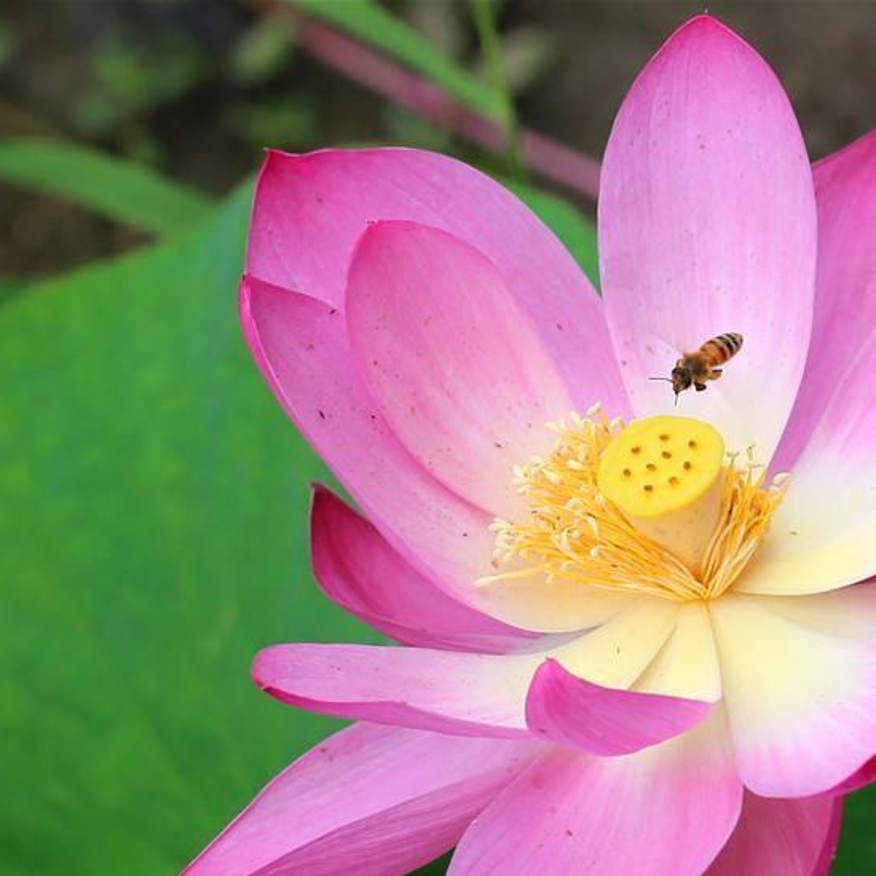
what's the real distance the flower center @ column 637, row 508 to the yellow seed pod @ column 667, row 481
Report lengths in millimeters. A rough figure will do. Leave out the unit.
6
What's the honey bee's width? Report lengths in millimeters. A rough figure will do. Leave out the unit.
5
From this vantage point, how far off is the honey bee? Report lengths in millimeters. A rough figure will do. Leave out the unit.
367
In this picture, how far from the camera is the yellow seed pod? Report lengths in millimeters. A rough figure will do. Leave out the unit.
362
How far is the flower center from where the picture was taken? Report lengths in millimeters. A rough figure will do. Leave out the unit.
364
